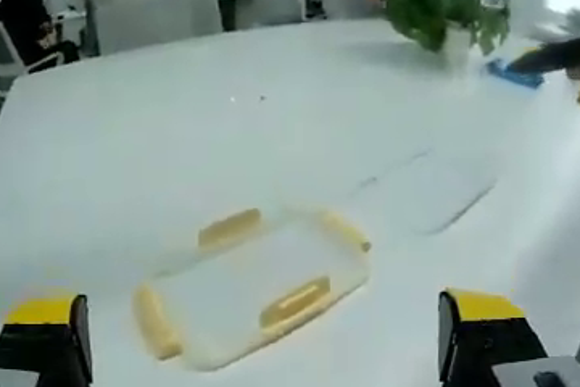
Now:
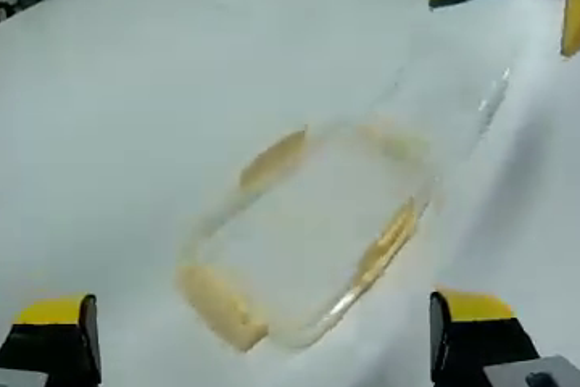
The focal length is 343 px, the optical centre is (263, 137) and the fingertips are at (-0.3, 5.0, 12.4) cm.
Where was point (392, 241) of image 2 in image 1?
[298, 308]
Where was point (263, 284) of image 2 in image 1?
[190, 318]
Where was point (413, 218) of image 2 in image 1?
[328, 294]
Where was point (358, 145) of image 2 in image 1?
[315, 229]
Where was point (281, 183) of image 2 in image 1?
[236, 248]
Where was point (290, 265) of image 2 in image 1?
[218, 309]
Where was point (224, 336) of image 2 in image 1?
[151, 346]
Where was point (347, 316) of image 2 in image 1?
[248, 357]
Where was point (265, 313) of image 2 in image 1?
[184, 338]
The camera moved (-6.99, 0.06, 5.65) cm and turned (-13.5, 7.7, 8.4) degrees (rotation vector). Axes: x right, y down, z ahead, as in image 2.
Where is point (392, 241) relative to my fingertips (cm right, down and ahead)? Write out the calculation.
In image 1: (298, 308)
Lens distortion: large, but it has little effect on this depth
With the camera's turn undone = (298, 308) rotated by (13.5, -7.7, -8.4) degrees = (268, 212)
Disparity in x = 268 - 392 = -124 px
Pixels from centre = 268 - 263 = 5 px
Depth = (focal length * move right - pixels from centre * move ahead) / disparity = (343 * (-6.99) - 5 * 5.65) / (-124) = (-2397.57 - 28.25) / (-124) = -2425.82 / (-124) = 19.6 cm
Right of the camera: about 8.0 cm
Down from the camera: about 6.5 cm
From the fingertips = (right, down, depth) - fingertips = (8.0, 6.5, 19.6) - (-0.3, 5.0, 12.4) = (8.3, 1.5, 7.2) cm
Between the fingers? no
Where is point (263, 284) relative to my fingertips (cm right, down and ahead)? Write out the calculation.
In image 1: (190, 318)
Lens distortion: large, but it has little effect on this depth
With the camera's turn undone = (190, 318) rotated by (13.5, -7.7, -8.4) degrees = (170, 240)
Disparity in x = 170 - 263 = -93 px
Pixels from centre = 170 - 263 = -93 px
Depth = (focal length * move right - pixels from centre * move ahead) / disparity = (343 * (-6.99) - (-93) * 5.65) / (-93) = (-2397.57 - (-525.45)) / (-93) = -1872.12 / (-93) = 20.1 cm
Right of the camera: about 0.0 cm
Down from the camera: about 9.3 cm
From the fingertips = (right, down, depth) - fingertips = (0.0, 9.3, 20.1) - (-0.3, 5.0, 12.4) = (0.3, 4.3, 7.7) cm
Between the fingers? no
